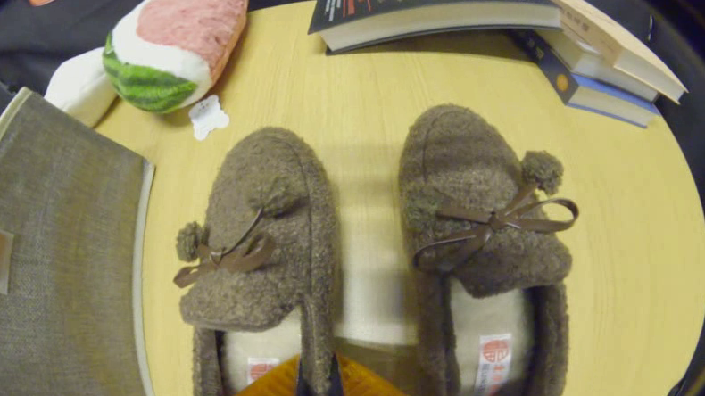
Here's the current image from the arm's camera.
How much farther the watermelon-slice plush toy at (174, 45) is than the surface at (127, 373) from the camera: 56 mm.
